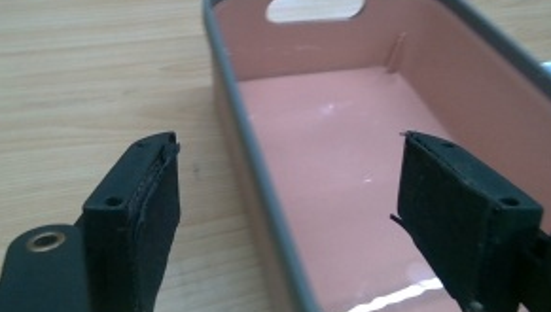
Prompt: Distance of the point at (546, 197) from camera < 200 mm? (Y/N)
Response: N

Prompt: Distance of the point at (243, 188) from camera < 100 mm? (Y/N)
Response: N

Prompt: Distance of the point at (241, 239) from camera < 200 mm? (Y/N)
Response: N

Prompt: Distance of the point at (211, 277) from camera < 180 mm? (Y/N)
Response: N

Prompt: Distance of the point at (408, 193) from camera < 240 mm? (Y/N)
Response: Y

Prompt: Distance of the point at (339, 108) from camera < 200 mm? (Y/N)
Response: N

